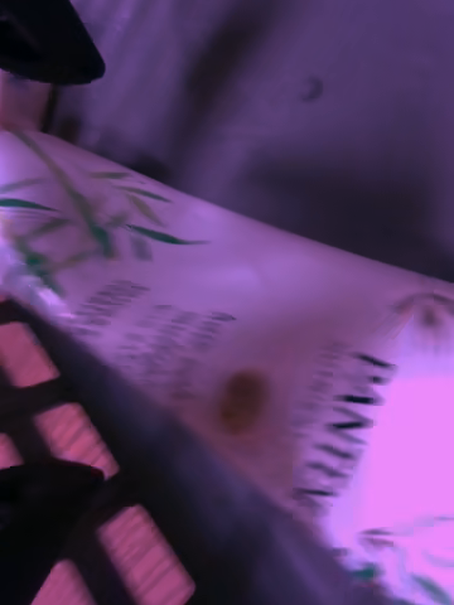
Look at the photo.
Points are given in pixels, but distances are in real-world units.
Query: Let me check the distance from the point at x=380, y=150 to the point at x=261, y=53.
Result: 4.8 centimeters
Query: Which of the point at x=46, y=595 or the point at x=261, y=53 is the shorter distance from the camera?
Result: the point at x=261, y=53
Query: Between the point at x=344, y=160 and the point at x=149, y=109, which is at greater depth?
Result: the point at x=149, y=109
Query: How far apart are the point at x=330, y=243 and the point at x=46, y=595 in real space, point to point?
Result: 22.8 centimeters
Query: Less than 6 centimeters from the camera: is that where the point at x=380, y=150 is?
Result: no
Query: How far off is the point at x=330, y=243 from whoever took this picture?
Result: 10.5 centimeters
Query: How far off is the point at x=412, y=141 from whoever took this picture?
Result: 9.5 centimeters
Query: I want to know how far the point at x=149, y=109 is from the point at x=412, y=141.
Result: 8.6 centimeters
